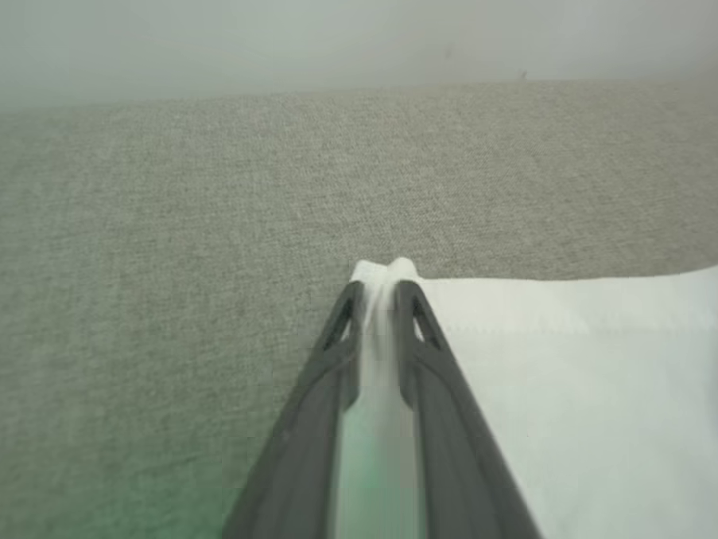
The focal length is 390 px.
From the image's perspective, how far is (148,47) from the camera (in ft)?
0.744

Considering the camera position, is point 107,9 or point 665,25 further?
point 665,25

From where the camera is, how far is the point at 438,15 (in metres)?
0.259

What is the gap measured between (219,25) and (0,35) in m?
0.117

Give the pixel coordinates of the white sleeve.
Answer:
(622,376)

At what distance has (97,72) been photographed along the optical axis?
0.230 metres

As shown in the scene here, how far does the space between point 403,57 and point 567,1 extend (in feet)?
0.449

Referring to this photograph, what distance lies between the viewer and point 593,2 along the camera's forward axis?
28.4 cm

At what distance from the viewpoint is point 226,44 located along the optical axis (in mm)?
238

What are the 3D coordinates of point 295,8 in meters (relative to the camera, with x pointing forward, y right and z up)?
(0.231, -0.040, 0.161)

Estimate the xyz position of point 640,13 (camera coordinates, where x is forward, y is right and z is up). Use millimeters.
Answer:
(301, 239, 217)

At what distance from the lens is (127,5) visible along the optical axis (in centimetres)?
20.6

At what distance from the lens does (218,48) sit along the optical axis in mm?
239

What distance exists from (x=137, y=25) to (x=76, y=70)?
0.048 m

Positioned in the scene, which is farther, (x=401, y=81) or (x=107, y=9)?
(x=401, y=81)

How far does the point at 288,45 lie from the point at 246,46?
0.088 ft

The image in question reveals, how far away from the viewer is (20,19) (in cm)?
19.7
